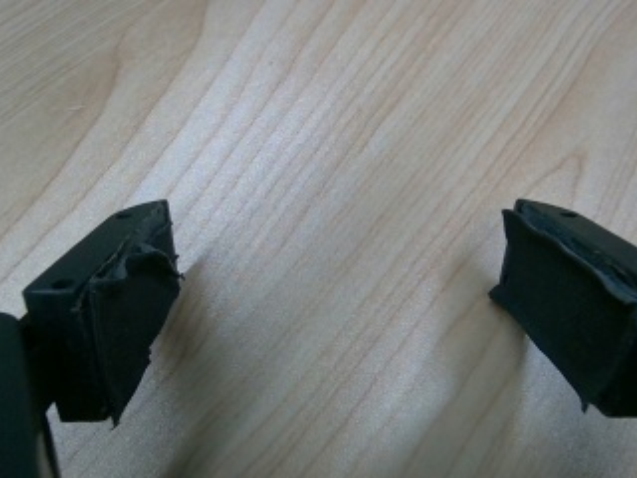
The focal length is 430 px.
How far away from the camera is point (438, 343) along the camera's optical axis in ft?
0.314

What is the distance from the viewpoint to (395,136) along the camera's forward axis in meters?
0.119

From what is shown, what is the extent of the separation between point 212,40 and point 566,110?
0.353 feet

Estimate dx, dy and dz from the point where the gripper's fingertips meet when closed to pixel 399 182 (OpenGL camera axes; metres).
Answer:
(0.013, 0.021, 0.000)

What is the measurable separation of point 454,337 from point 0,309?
0.103 m

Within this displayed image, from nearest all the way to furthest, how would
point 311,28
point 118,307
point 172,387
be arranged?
1. point 118,307
2. point 172,387
3. point 311,28

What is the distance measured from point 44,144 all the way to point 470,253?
0.379 ft

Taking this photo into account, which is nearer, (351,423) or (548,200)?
(351,423)

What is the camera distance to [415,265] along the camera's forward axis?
0.339ft

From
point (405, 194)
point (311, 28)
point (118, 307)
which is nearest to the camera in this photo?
point (118, 307)

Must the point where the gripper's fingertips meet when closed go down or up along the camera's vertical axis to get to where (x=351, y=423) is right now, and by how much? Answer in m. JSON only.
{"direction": "down", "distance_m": 0.031}

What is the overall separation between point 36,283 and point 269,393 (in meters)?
0.049

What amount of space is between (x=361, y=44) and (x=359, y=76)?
0.013 meters

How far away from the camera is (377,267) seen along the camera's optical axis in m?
0.103

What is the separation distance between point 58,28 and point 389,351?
13.9 cm

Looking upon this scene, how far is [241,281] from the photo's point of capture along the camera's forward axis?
3.95 inches

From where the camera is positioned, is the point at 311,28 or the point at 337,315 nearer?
the point at 337,315

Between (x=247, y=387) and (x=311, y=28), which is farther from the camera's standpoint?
(x=311, y=28)

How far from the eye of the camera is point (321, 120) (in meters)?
0.121

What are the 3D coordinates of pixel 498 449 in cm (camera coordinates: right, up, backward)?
(3.6, -4.2, -8.7)

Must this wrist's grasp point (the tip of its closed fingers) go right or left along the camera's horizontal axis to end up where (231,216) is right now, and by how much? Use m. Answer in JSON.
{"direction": "left", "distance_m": 0.030}

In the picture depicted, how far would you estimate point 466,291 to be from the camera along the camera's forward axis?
0.101 meters

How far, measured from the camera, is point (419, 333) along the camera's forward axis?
3.80 inches

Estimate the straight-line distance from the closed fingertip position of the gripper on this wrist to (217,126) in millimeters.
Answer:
52

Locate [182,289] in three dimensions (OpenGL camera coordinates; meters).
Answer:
(-0.032, -0.012, -0.099)

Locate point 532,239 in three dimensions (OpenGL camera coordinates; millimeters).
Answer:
(41, 0, -83)

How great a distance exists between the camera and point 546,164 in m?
0.117
